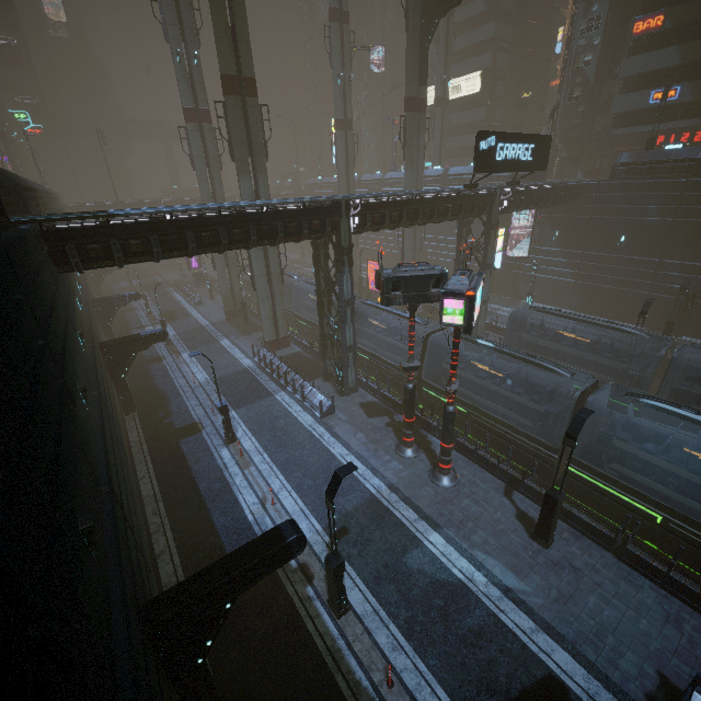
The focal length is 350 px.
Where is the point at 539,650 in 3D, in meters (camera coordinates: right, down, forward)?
(5.58, 8.84, 10.34)

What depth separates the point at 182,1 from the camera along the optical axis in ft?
89.5

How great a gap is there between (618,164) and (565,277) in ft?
33.4

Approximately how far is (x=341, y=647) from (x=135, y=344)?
19168mm

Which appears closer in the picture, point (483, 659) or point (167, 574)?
point (483, 659)

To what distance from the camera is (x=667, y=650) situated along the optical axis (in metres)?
10.2

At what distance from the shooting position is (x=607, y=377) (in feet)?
62.2

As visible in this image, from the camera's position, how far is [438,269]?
1459 centimetres

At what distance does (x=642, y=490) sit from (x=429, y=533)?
7900 millimetres

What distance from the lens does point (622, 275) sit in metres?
31.5

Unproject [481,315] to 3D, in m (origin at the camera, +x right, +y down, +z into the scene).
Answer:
(10.98, -2.89, 29.39)

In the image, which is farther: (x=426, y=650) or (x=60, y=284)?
(x=60, y=284)

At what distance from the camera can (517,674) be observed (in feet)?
32.3

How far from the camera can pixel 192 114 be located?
98.2 feet

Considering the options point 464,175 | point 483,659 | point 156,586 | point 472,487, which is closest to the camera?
point 483,659

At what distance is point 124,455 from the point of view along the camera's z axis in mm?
14398

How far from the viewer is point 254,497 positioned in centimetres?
1597

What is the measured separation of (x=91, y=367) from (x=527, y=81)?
217 feet

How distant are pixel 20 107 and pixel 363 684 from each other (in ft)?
356

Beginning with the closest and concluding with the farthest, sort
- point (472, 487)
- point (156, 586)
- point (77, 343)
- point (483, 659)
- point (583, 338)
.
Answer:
point (483, 659) → point (156, 586) → point (77, 343) → point (472, 487) → point (583, 338)

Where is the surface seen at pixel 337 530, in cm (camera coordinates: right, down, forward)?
(-51, 731, 1423)

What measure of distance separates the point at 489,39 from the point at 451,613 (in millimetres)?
62444

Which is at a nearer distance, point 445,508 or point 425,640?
point 425,640
